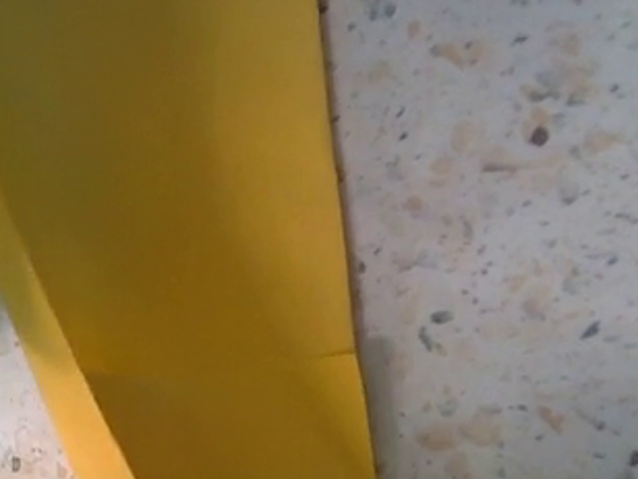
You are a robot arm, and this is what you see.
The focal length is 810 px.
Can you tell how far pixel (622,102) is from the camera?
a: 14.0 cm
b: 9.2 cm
b
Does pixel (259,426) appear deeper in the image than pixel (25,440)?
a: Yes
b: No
b
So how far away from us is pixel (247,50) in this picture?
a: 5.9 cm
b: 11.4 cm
b
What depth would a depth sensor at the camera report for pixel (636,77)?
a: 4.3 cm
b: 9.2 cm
b
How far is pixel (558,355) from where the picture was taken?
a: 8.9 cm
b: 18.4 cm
a
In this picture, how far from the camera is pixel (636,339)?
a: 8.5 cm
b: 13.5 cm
a
